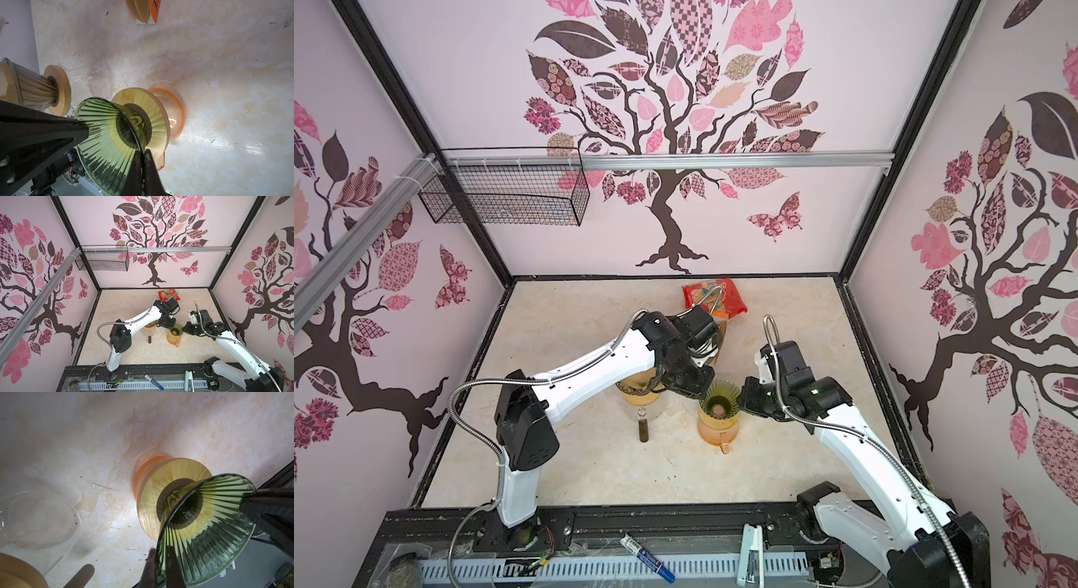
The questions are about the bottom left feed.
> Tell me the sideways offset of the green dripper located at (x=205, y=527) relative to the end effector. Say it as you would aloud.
right five centimetres
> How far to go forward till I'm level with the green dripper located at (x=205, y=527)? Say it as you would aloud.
four centimetres
